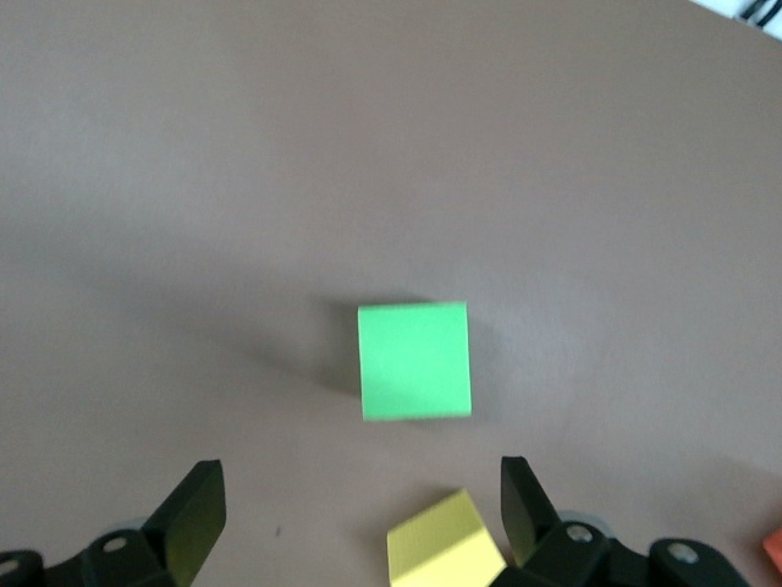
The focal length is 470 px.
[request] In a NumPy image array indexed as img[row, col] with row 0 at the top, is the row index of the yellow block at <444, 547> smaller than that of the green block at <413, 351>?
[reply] no
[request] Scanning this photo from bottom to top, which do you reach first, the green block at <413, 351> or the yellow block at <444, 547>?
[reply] the yellow block
